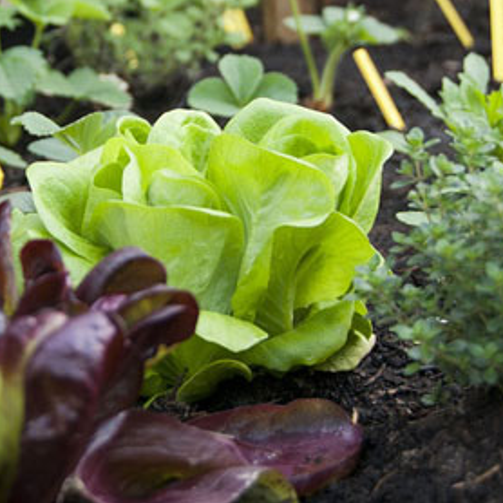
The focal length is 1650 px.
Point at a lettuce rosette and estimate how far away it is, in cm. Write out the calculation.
Position in the image: (228, 230)
Endpoints: (29, 169), (355, 270)
Span in pixels = √((355 - 29)² + (270 - 169)²) = 341 px
Actual span ≈ 18.7 cm
Distance = focal length × actual span / span in pixels = 1650 × 18.7 / 341 = 90.5 cm
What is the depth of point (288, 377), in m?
0.949
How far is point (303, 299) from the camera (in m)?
0.929
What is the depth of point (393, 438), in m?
0.876
